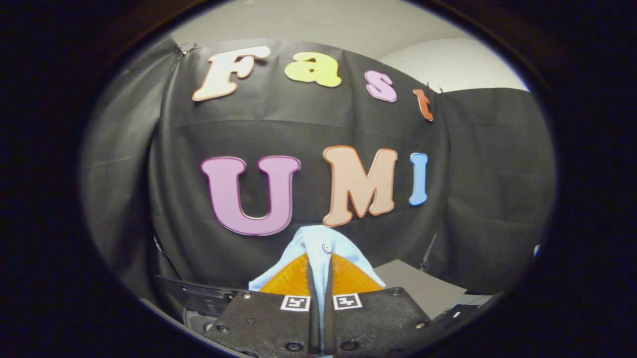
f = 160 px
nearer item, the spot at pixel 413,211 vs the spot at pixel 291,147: the spot at pixel 291,147
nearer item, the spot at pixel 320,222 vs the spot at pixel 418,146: the spot at pixel 320,222
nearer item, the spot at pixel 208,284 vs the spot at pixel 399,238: the spot at pixel 208,284
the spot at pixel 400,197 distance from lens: 64.7 cm
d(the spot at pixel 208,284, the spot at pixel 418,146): 118.4 cm
